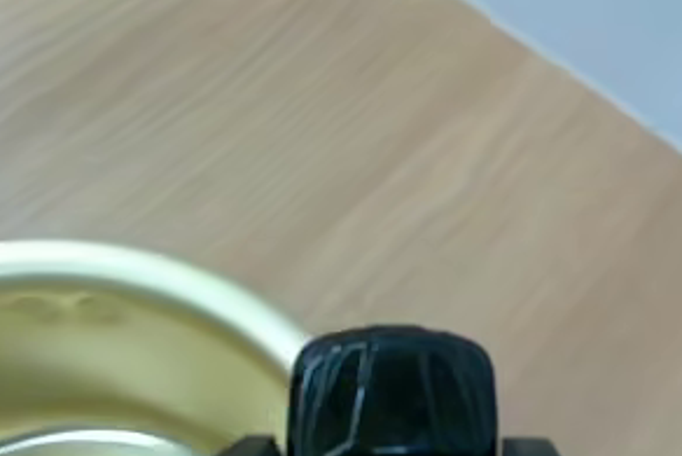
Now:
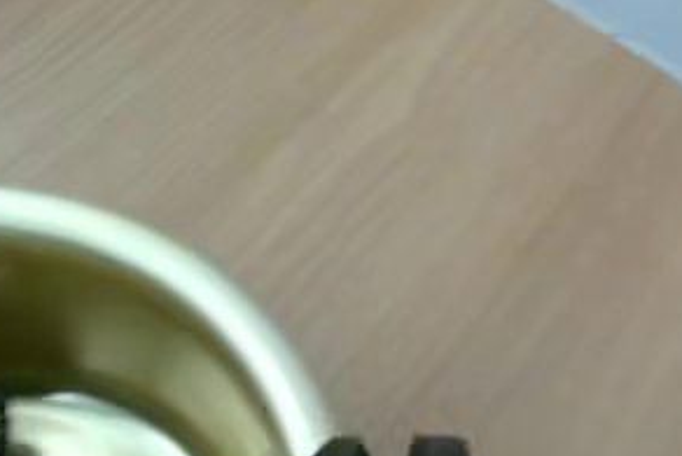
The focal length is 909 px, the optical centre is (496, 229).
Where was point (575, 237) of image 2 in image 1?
[613, 313]
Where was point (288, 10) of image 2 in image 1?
[356, 89]
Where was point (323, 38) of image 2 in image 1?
[387, 116]
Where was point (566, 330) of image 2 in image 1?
[602, 399]
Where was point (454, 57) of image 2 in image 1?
[505, 140]
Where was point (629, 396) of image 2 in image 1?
out of view
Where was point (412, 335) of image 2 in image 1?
hidden
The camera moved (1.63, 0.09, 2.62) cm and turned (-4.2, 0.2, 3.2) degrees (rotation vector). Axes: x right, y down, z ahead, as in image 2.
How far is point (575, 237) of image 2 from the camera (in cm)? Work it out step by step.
In image 1: (613, 313)
Lens distortion: small
Without the rotation = (613, 313) rotated by (4.2, -0.2, -3.2) degrees = (612, 240)
Shift in x = 612 - 575 = 37 px
Pixels from centre = 612 - 496 = 116 px
Depth = (focal length · move right - pixels from centre · move ahead) / shift = (909 · 1.63 - 116 · 2.62) / 37 = (1481.67 - 303.92) / 37 = 1177.75 / 37 = 31.8 cm
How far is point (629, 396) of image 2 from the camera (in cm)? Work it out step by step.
In image 1: out of view, so can't triangulate
Depth ≈ 28.8 cm
